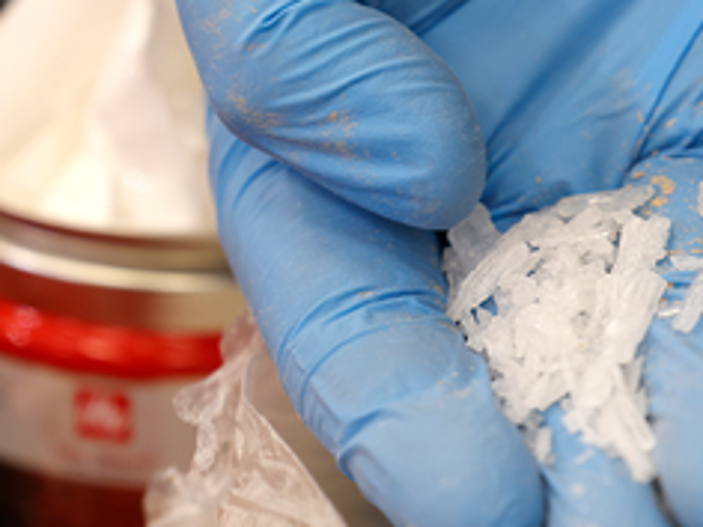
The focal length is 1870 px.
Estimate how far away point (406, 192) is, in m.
0.298
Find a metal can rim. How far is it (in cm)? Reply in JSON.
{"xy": [16, 230], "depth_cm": 40.6}
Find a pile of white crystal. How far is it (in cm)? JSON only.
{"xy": [573, 314], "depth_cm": 30.6}
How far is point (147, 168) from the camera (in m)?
0.415
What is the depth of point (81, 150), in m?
0.432
